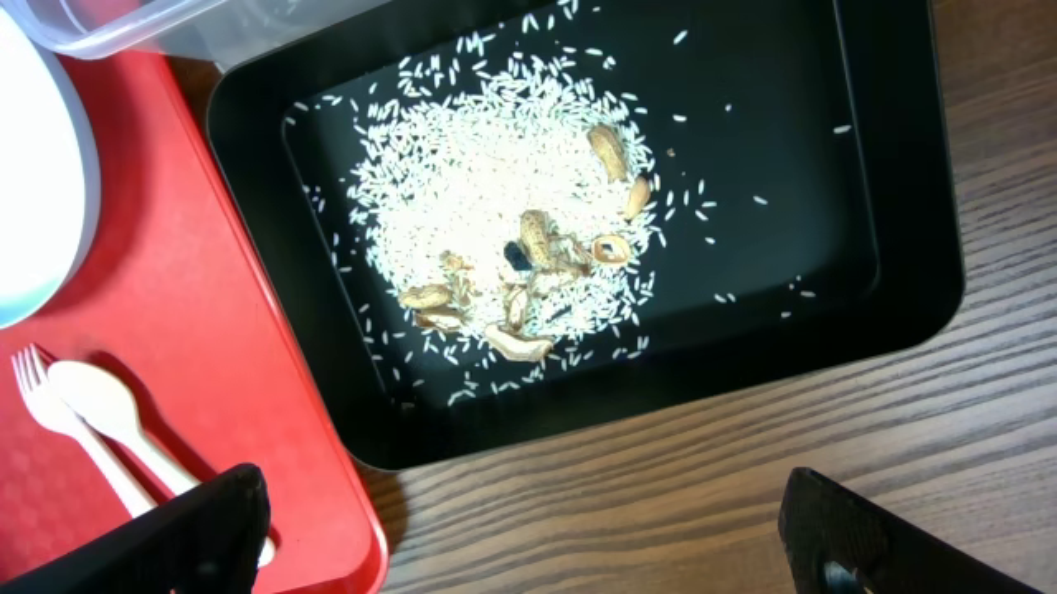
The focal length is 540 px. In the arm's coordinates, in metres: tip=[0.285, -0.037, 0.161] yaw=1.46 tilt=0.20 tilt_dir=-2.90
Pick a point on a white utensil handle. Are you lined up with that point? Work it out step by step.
White utensil handle: pixel (129, 492)
Where the gripper would land: (549, 287)
Gap right in the image ≈ -0.241 m
Gap up in the image ≈ -0.129 m
Image right, in the arm's axes = (cos(yaw), sin(yaw)) = (cos(1.46), sin(1.46)) = (0.111, 0.994)
Image up, in the arm's axes = (-sin(yaw), cos(yaw)) = (-0.994, 0.111)
Move = gap right × image right + gap up × image up = -0.241 × (0.111, 0.994) + (-0.129) × (-0.994, 0.111) = (0.101, -0.254) m
Goal = tip + move = (0.285, -0.037) + (0.101, -0.254) = (0.386, -0.291) m
Length of the move = √(0.101² + (-0.254)²) = 0.273 m
Lined up (within 0.02 m)? 0.273 ≥ 0.02, so no
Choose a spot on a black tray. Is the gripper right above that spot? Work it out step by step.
Black tray: pixel (816, 65)
Where the gripper would land: (549, 287)
Gap right in the image ≈ 0.110 m
Gap up in the image ≈ 0.099 m
Image right, in the arm's axes = (cos(yaw), sin(yaw)) = (cos(1.46), sin(1.46)) = (0.111, 0.994)
Image up, in the arm's axes = (-sin(yaw), cos(yaw)) = (-0.994, 0.111)
Move = gap right × image right + gap up × image up = 0.110 × (0.111, 0.994) + 0.099 × (-0.994, 0.111) = (-0.086, 0.120) m
Goal = tip + move = (0.285, -0.037) + (-0.086, 0.120) = (0.199, 0.083) m
Length of the move = √((-0.086)² + 0.120²) = 0.148 m
Lined up (within 0.02 m)? 0.148 ≥ 0.02, so no
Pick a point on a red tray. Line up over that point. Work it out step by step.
Red tray: pixel (162, 314)
Where the gripper would land: (549, 287)
Gap right in the image ≈ -0.206 m
Gap up in the image ≈ -0.022 m
Image right, in the arm's axes = (cos(yaw), sin(yaw)) = (cos(1.46), sin(1.46)) = (0.111, 0.994)
Image up, in the arm's axes = (-sin(yaw), cos(yaw)) = (-0.994, 0.111)
Move = gap right × image right + gap up × image up = -0.206 × (0.111, 0.994) + (-0.022) × (-0.994, 0.111) = (-0.001, -0.207) m
Goal = tip + move = (0.285, -0.037) + (-0.001, -0.207) = (0.284, -0.244) m
Length of the move = √((-0.001)² + (-0.207)²) = 0.207 m
Lined up before the move (within 0.02 m)? 0.207 ≥ 0.02, so no
